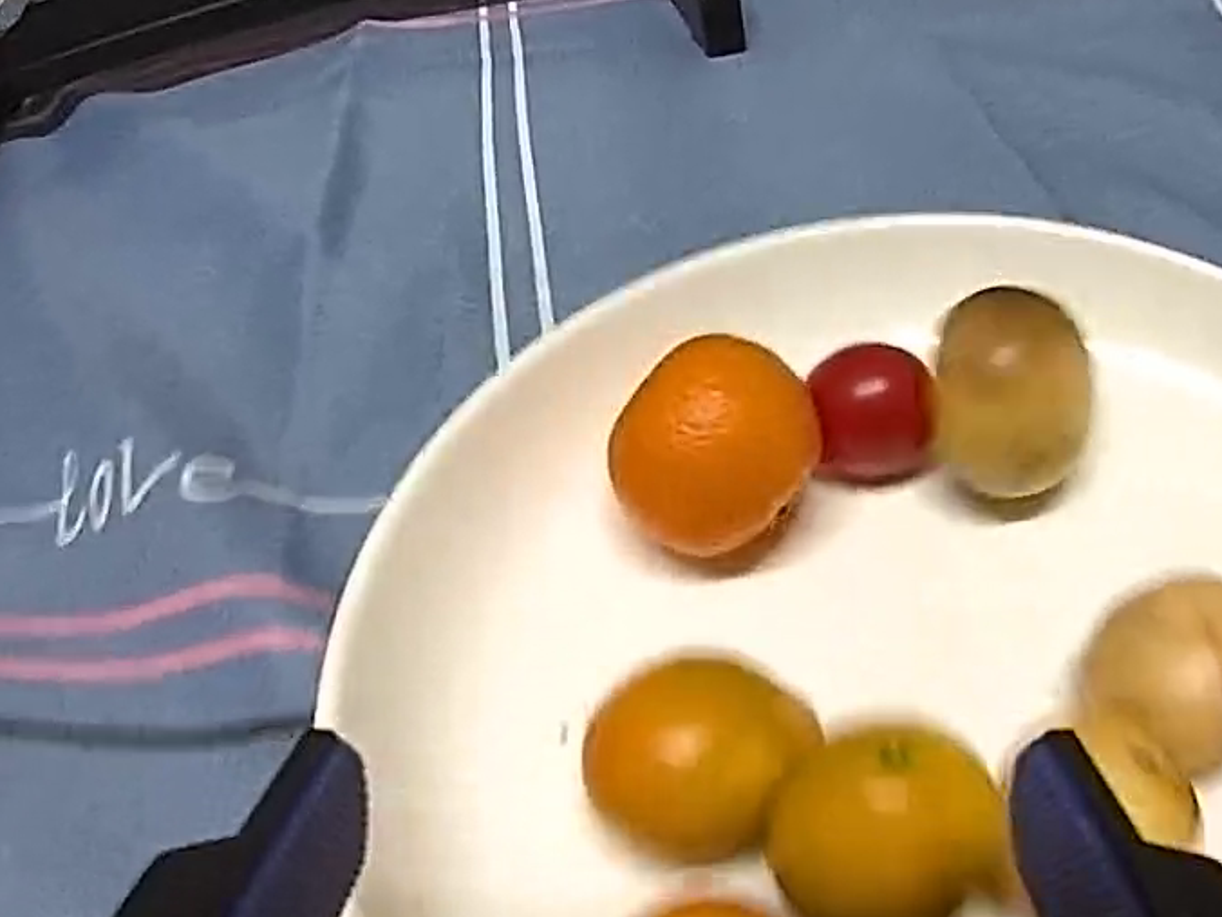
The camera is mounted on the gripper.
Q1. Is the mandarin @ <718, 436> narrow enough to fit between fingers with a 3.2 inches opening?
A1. Yes

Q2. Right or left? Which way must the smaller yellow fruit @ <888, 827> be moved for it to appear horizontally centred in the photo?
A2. Left

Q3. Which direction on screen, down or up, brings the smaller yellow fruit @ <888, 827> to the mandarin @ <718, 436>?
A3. Up

